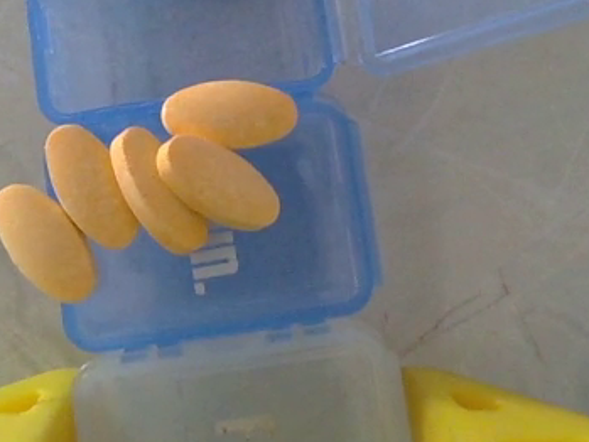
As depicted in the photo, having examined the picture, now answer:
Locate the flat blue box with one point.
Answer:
[208, 257]

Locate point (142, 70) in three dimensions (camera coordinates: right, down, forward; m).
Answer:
(-0.024, -0.024, 0.103)

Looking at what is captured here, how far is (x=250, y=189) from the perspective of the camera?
82mm

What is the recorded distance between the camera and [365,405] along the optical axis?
0.279 ft

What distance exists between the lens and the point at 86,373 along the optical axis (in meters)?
0.084

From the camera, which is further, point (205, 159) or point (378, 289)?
point (378, 289)

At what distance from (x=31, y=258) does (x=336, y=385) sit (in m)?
0.041

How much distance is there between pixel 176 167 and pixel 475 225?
5.2cm

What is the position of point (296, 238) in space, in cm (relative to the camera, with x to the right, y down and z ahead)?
(0.0, 0.2, 9.3)

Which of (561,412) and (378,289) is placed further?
(378,289)

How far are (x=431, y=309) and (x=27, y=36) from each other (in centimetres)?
7.7

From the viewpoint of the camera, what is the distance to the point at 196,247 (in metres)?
0.084

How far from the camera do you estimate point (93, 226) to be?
8.0 centimetres

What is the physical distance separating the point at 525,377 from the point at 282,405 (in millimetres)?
45

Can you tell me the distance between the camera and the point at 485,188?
0.109 m

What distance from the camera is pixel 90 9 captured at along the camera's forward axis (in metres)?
0.102

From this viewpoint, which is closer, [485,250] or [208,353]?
[208,353]

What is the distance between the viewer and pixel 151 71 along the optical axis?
0.103m
